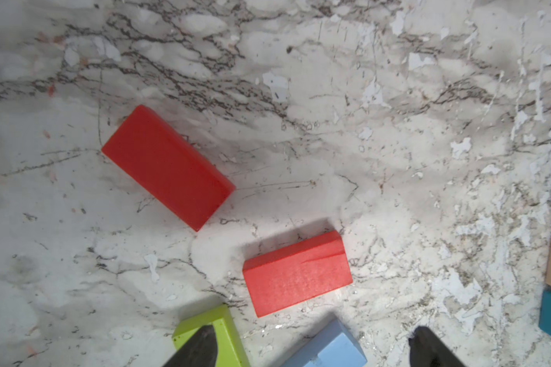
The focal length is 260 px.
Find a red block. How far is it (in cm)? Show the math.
Pixel: (146, 147)
Edge pixels: (148, 191), (189, 144)
Size in pixels = √((189 − 148)² + (191 − 144)²) = 62 px
True size ≈ 3.1 cm
Distance = focal length × true size / size in pixels = 260 × 3.1 / 62 = 13.0 cm
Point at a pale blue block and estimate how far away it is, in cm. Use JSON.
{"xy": [329, 359], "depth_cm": 16.4}
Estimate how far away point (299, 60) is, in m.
0.155
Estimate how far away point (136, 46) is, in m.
0.142
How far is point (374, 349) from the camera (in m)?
0.187
